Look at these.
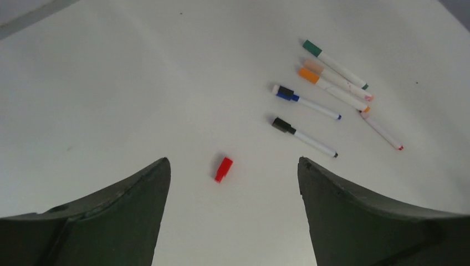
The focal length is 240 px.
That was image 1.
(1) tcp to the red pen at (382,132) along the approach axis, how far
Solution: 152 mm
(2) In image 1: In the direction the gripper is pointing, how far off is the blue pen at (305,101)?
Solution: 180 mm
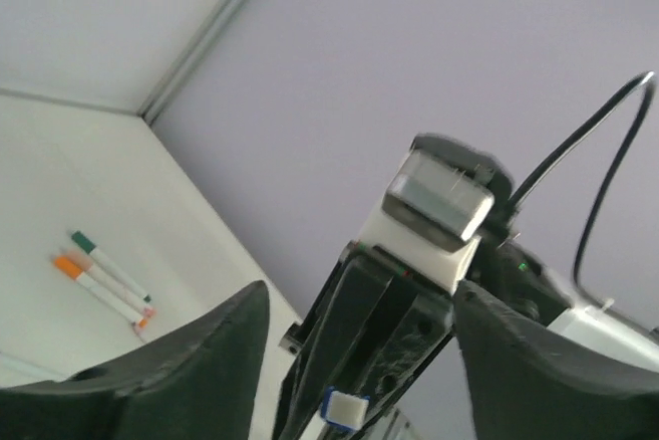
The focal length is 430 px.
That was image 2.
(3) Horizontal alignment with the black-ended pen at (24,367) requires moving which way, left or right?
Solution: left
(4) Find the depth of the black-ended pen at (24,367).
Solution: 393 mm
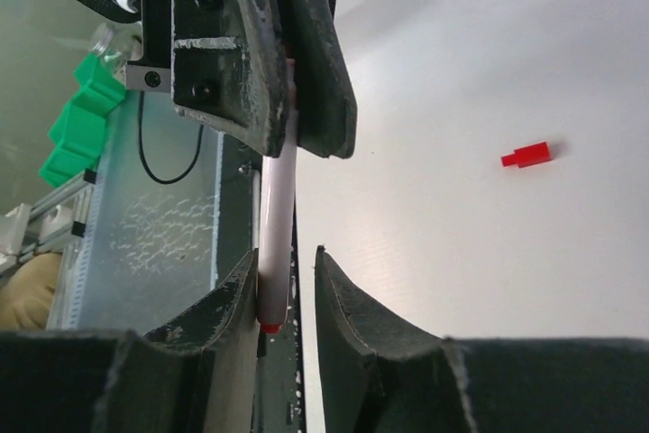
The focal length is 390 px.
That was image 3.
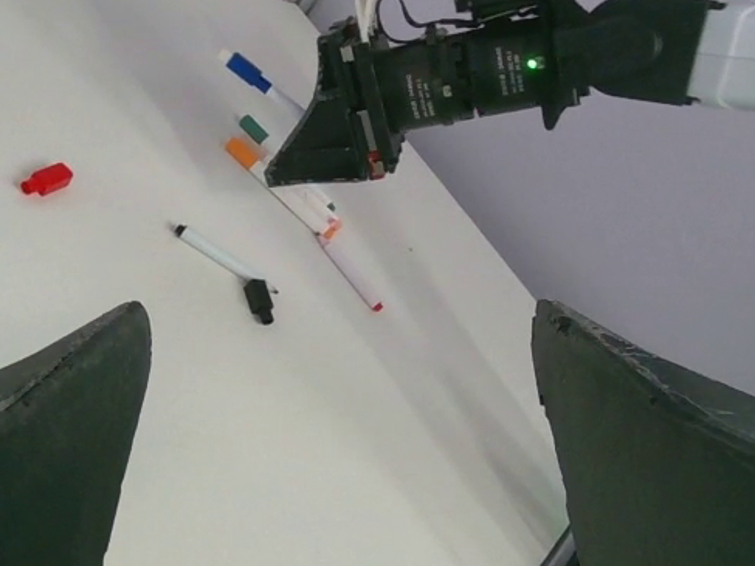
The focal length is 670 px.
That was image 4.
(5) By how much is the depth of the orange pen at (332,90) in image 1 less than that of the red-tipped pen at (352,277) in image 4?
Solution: 211 mm
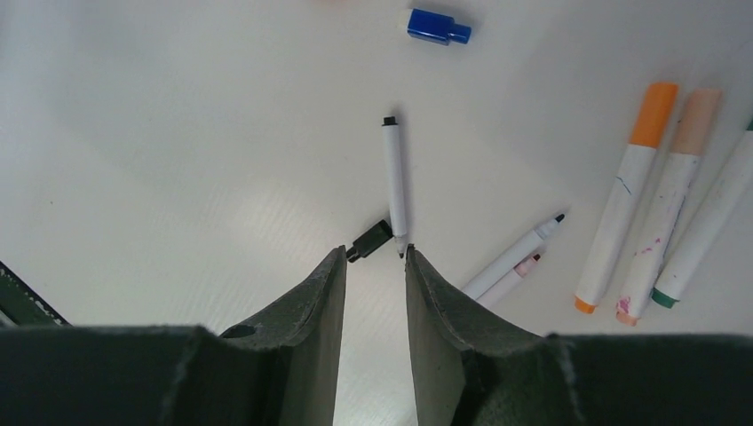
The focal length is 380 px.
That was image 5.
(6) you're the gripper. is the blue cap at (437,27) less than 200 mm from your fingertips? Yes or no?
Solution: yes
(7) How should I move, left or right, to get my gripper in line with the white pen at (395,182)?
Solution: right
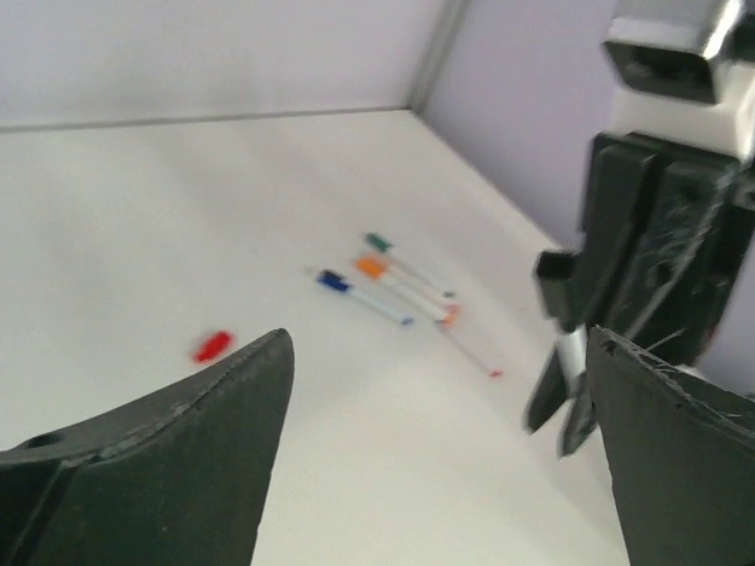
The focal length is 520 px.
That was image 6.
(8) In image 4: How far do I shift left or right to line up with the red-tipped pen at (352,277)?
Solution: 7 mm right
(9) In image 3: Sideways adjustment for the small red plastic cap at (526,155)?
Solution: 187 mm right
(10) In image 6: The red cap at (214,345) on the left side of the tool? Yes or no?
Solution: yes
